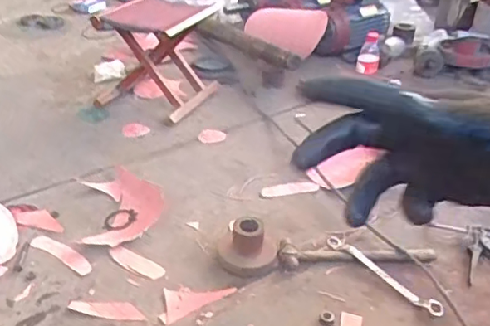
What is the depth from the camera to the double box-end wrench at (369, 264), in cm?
113.1
